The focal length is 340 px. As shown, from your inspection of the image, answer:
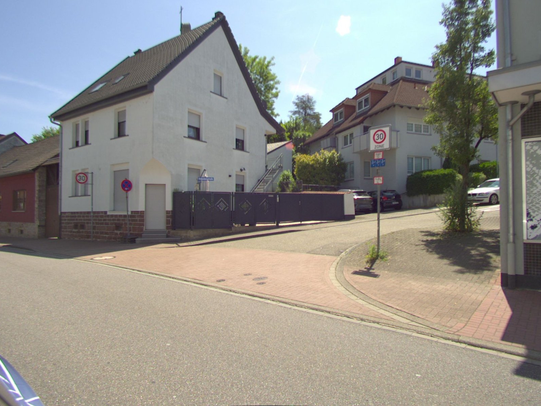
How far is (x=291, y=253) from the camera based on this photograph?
11.0 metres

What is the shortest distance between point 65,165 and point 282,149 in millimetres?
18829

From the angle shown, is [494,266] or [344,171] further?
[344,171]

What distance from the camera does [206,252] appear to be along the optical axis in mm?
12169

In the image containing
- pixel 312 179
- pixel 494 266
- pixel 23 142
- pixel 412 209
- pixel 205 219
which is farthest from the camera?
pixel 23 142

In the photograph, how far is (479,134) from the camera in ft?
39.0

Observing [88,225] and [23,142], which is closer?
[88,225]

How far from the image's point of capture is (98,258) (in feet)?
38.8

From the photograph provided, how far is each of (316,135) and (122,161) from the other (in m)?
24.4

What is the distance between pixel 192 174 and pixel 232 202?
3053mm

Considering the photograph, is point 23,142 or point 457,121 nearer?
point 457,121

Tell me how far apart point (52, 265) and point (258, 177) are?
13513mm

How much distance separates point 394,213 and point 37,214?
23073 mm

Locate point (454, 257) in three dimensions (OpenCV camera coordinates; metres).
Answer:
(4.56, 1.32, 8.32)

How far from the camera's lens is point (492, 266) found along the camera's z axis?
7577 mm

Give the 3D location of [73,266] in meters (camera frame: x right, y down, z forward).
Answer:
(-5.94, 1.85, 10.23)

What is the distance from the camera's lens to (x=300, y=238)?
45.7ft

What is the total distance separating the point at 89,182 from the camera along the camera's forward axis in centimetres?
1806

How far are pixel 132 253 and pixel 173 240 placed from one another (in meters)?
2.99

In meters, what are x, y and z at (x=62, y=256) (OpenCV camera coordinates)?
(-7.93, 1.98, 12.93)

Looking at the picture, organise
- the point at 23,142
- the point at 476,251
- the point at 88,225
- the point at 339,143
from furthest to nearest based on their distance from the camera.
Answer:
the point at 23,142 > the point at 339,143 > the point at 88,225 > the point at 476,251

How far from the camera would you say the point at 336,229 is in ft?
51.0

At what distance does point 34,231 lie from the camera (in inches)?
882
